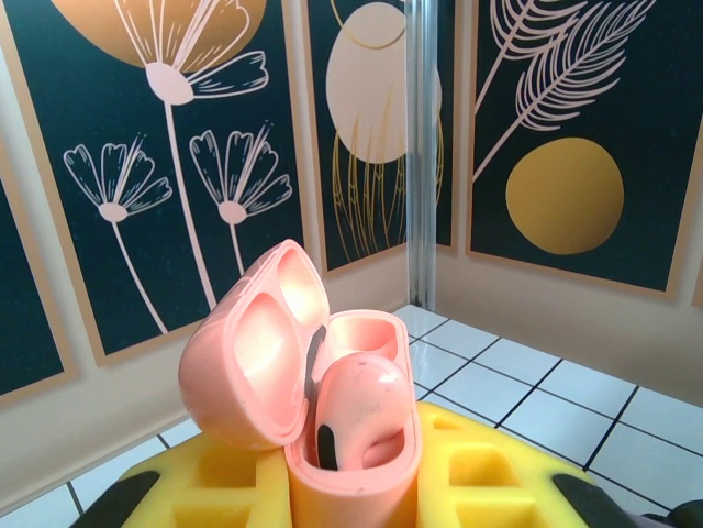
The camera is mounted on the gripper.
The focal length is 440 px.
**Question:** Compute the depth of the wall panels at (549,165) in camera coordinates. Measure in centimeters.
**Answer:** That's 66.4 cm.

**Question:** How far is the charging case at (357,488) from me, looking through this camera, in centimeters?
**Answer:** Roughly 6.1 cm from the viewpoint.

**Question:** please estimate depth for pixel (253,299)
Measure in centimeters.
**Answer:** 7.3 cm.

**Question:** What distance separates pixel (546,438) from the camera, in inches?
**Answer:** About 19.8 in from the camera.

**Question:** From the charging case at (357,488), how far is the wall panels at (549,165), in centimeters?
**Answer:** They're about 70.2 cm apart.

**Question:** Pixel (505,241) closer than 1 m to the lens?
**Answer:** Yes

